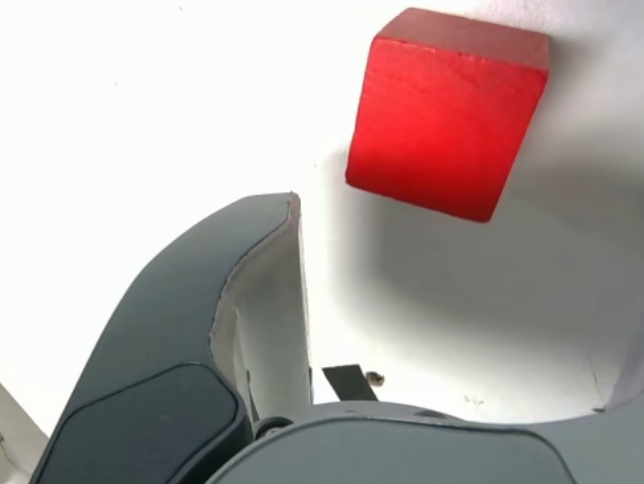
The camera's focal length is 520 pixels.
Looking through the camera, the tabletop at (74,100) is about 208 mm away.
Looking through the camera, pixel (15,310) is about 313 mm away.
Looking through the camera, the red cube at (448,112) is about 123 mm away.
Looking through the camera, pixel (431,324) is about 210 mm away.
Looking through the camera, pixel (210,174) is about 207 mm away.
Looking through the camera, pixel (476,450) is about 59 mm away.
Going straight from the tabletop at (74,100) to pixel (566,66) covers 181 mm.
